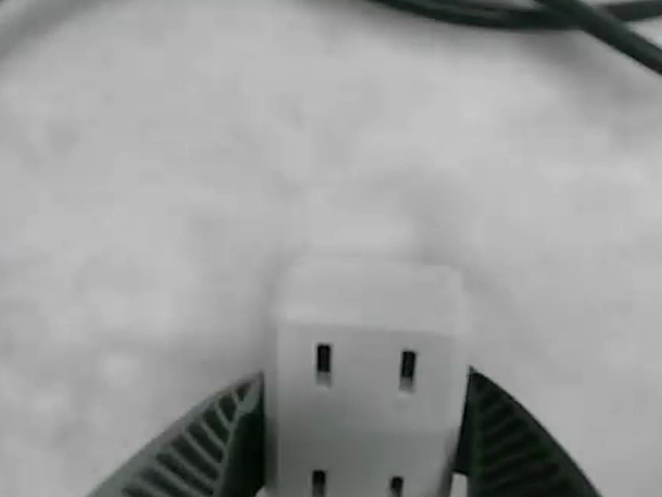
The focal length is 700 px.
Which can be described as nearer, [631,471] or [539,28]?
[539,28]

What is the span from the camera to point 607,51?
0.335 feet

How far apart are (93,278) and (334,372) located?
4.7 centimetres

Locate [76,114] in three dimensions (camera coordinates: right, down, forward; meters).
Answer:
(-0.039, -0.020, 0.107)

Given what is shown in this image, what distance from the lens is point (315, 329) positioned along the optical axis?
9.6 cm

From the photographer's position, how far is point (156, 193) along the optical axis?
0.366 feet

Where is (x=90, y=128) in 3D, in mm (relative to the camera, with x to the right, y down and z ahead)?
(-37, -18, 108)

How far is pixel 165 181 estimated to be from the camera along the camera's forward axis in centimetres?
11.1

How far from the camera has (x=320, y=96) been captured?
4.15 inches

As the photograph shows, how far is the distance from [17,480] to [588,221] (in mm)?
114

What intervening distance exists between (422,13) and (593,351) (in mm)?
64

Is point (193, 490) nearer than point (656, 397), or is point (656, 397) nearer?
point (193, 490)

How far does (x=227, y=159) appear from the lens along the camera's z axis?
10.9cm

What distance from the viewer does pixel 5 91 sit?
106 mm

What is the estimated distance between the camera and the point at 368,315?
96 millimetres

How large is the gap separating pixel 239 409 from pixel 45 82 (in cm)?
5.8

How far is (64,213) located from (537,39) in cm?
7.8

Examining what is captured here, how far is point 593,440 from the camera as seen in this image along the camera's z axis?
0.127 m

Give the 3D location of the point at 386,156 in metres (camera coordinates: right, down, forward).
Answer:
(0.009, -0.014, 0.108)

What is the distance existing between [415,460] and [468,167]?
1.78 inches
